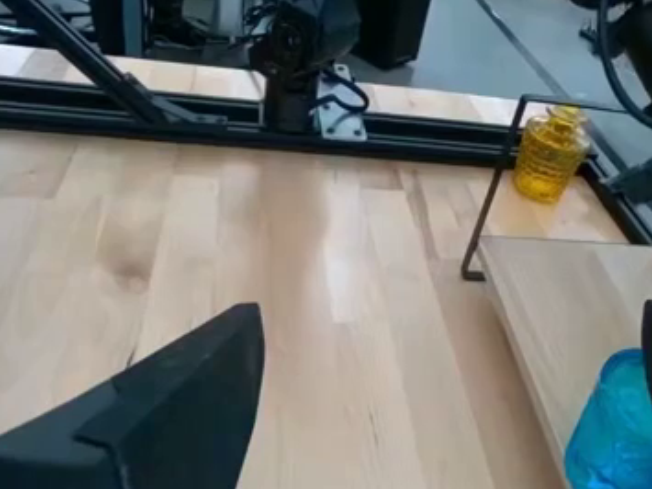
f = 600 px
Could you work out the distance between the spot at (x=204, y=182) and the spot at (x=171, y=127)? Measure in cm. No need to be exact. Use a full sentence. In the real scene, the spot at (x=204, y=182) and the spot at (x=171, y=127) are separated by 8 centimetres, point to point.
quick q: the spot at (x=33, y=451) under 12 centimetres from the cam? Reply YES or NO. YES
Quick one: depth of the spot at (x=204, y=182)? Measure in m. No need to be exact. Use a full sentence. In this image, the depth of the spot at (x=204, y=182) is roughly 0.60 metres.
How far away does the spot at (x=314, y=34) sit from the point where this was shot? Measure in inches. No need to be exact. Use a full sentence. In this image, the depth of the spot at (x=314, y=34) is roughly 22 inches.
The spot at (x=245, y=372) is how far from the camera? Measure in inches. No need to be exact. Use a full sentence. In camera coordinates, the spot at (x=245, y=372) has a depth of 4 inches.
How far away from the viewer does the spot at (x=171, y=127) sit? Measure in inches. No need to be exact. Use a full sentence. The z-distance from the camera to the spot at (x=171, y=127) is 25 inches.
